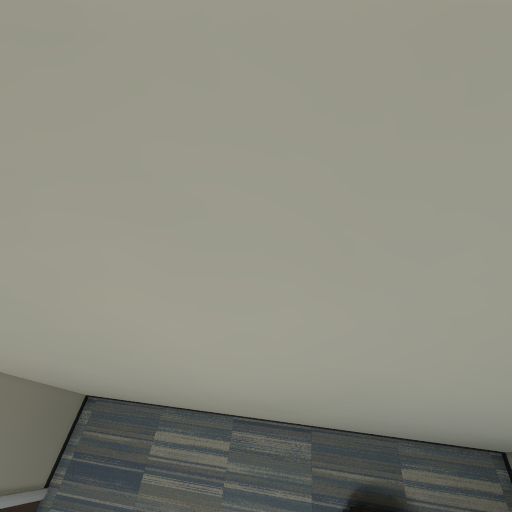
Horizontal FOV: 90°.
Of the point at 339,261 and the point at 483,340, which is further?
the point at 483,340

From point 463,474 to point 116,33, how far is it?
7.258ft

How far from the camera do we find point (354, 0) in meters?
0.092

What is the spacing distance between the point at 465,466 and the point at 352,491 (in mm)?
653

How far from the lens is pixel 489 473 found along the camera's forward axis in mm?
1417

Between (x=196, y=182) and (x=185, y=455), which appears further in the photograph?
(x=185, y=455)

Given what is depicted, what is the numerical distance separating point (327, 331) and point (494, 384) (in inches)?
13.81

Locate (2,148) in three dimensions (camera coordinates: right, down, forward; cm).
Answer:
(-16.1, -6.8, 16.4)

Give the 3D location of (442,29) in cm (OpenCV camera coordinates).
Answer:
(6.9, -8.4, 9.5)

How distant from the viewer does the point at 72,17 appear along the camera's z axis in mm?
105

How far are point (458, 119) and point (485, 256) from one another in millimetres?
122

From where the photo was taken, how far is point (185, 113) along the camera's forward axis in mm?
132

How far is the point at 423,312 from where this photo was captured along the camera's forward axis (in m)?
0.268

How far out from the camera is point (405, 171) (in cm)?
14.3

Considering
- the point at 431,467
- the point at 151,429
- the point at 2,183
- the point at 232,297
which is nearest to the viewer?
the point at 2,183

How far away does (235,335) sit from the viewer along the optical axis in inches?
15.75

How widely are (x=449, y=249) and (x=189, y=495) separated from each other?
6.447 feet

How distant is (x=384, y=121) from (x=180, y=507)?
6.739 ft

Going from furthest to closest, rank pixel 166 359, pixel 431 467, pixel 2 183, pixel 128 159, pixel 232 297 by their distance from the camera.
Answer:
pixel 431 467, pixel 166 359, pixel 232 297, pixel 2 183, pixel 128 159

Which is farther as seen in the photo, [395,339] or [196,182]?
[395,339]

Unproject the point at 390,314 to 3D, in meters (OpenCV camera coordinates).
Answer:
(0.147, 0.064, 0.281)

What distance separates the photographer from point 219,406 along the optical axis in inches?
52.42

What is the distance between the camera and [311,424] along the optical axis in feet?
5.013
